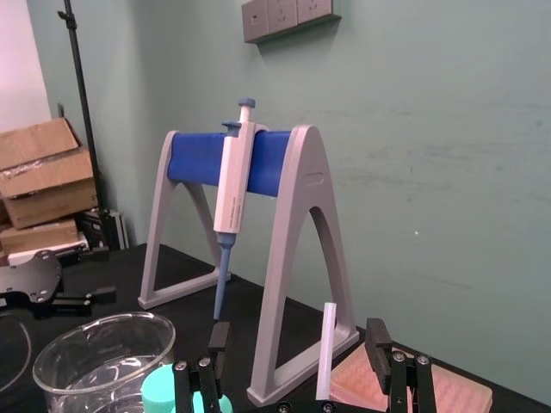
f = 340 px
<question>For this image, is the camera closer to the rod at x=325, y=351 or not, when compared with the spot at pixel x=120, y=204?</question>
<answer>Yes.</answer>
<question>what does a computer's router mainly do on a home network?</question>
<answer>passes data between devices and the internet</answer>
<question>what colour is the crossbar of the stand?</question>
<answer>The crossbar is blue.</answer>
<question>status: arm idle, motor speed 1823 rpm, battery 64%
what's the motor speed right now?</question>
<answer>The motor speed is 1823 rpm.</answer>
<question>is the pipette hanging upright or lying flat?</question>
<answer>It's hanging roughly upright on the stand.</answer>
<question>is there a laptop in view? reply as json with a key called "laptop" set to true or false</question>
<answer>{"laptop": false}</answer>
